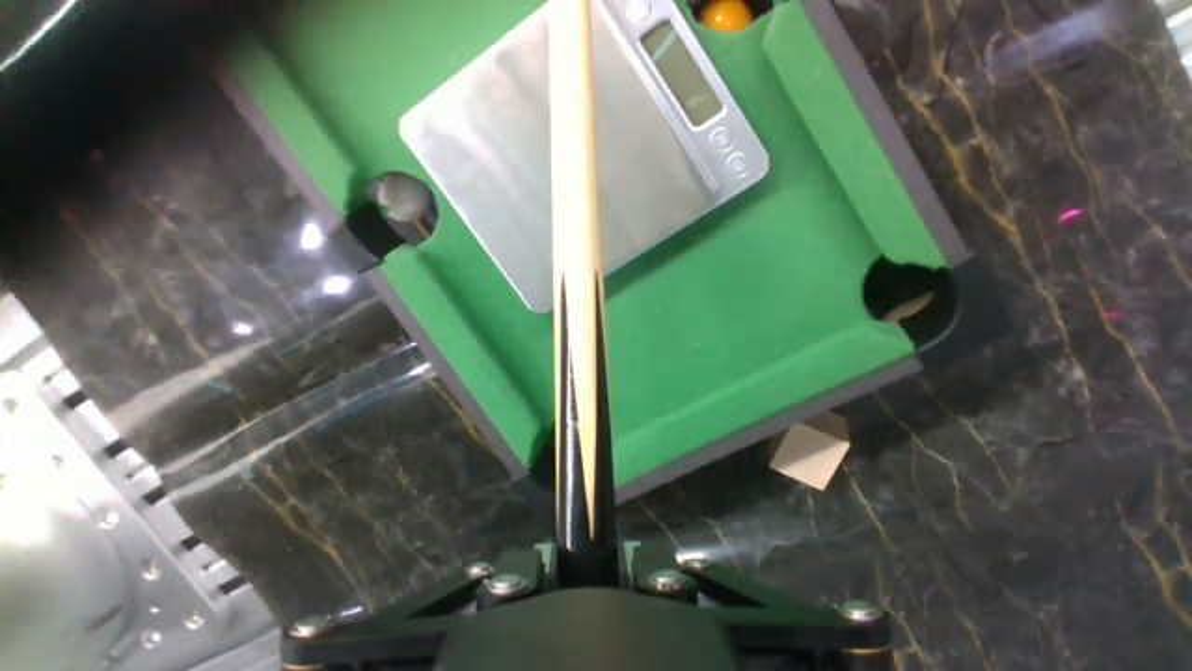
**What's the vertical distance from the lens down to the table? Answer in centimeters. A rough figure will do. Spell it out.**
forty-one centimetres

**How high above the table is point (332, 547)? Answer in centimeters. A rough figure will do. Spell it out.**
zero centimetres

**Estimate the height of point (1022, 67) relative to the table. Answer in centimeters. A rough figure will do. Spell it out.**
zero centimetres

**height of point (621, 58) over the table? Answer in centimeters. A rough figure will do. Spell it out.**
seven centimetres

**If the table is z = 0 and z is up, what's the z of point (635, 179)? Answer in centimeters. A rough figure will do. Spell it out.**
seven centimetres

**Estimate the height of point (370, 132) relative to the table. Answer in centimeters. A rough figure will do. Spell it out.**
six centimetres

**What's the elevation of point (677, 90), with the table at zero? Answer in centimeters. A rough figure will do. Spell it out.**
six centimetres

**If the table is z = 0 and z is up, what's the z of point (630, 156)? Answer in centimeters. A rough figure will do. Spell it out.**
seven centimetres

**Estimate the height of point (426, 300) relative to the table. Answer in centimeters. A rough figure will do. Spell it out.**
seven centimetres

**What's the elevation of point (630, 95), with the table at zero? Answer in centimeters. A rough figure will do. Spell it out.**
seven centimetres

